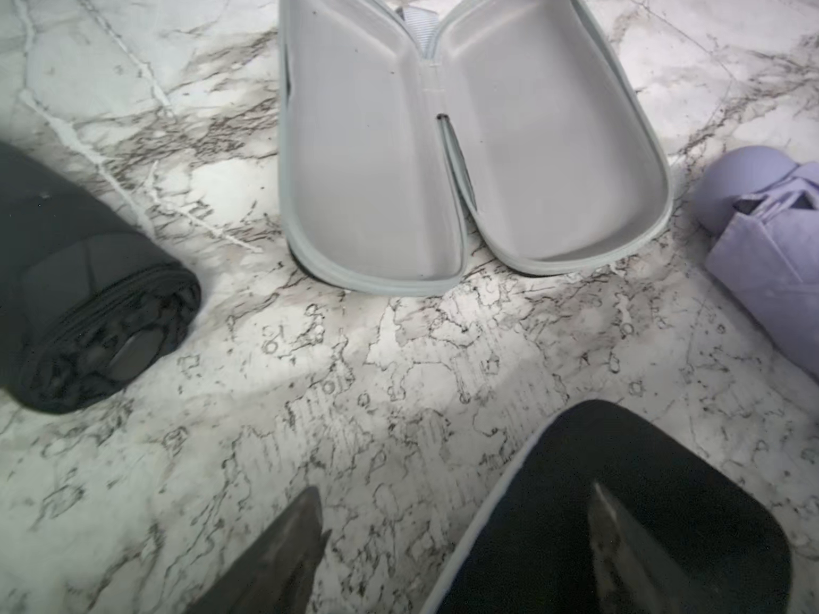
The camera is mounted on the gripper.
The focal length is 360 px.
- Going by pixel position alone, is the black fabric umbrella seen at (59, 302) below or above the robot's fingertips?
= above
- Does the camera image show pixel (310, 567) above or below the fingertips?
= below
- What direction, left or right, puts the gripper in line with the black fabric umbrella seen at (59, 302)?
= left
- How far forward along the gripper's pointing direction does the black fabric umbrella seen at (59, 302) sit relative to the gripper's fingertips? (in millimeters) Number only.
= 40
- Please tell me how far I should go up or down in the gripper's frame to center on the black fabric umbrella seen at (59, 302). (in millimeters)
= up by 36
